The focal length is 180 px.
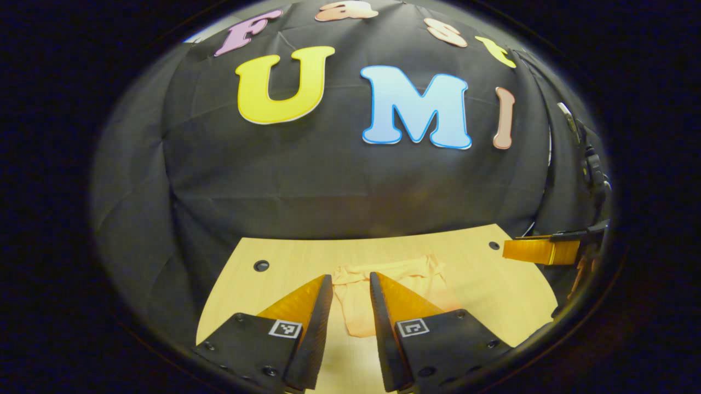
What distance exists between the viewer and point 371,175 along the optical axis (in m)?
0.58

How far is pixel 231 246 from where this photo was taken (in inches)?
27.58

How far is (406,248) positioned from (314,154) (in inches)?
19.33

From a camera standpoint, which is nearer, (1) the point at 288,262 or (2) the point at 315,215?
(1) the point at 288,262

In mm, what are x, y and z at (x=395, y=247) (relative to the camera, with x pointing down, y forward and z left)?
(192, 598, -166)

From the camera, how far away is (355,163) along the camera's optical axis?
0.56 m

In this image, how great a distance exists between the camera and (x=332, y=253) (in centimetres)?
58.4

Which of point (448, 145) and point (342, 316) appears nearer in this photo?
point (342, 316)

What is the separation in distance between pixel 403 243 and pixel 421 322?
0.59 meters

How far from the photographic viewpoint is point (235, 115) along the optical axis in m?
0.50

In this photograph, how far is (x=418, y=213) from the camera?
627mm

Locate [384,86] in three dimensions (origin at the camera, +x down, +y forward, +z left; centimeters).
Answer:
(-44.0, 46.5, -11.6)

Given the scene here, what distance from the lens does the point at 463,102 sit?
45.2 centimetres

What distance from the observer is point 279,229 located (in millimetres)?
652

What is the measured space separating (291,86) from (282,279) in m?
0.75

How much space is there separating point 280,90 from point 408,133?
0.49m

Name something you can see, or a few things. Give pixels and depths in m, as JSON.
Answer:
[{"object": "folded peach shirt", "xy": [358, 306], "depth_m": 0.367}, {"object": "wooden table", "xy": [285, 256], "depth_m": 0.562}]
